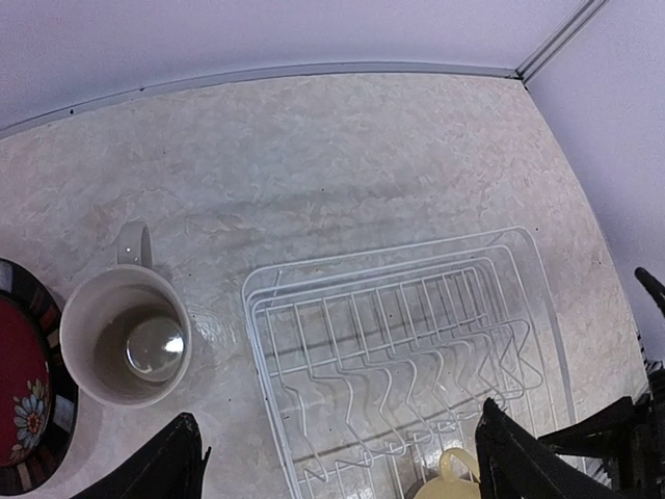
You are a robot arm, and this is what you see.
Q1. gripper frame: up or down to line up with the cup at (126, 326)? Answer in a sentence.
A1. To aim directly at the cup at (126, 326), the end effector must shift, in its own frame, down.

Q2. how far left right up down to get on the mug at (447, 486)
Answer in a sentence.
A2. The lateral and vertical move bringing the gripper in line with the mug at (447, 486) is 5.0 inches right and 11.7 inches down.

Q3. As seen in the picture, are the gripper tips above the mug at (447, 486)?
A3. Yes.

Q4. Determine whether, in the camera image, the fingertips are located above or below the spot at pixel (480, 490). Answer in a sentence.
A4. The fingertips appear above the spot at pixel (480, 490) in the camera image.

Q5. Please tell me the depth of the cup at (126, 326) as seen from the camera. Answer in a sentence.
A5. The cup at (126, 326) is at a depth of 11.7 inches.

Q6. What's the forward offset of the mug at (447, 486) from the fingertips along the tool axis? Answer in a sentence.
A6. The approach depth from the fingertips to the mug at (447, 486) is about 4.9 inches.

